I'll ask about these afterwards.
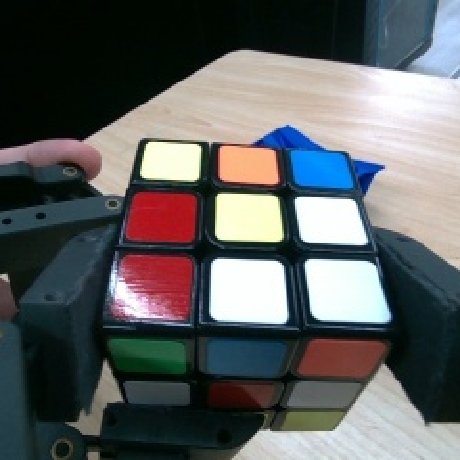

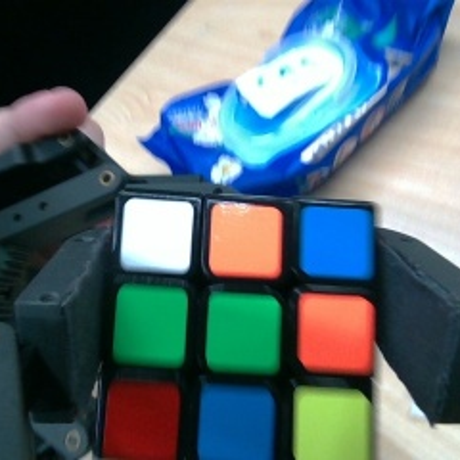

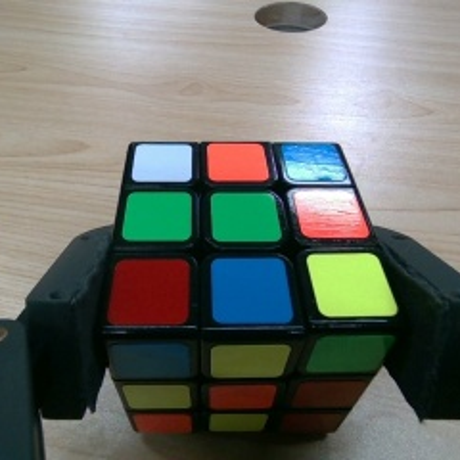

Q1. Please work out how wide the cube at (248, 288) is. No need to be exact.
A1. About 5 cm

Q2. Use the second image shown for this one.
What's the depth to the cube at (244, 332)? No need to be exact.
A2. About 8 cm

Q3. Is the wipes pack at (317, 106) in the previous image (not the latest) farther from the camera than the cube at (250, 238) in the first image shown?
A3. Yes

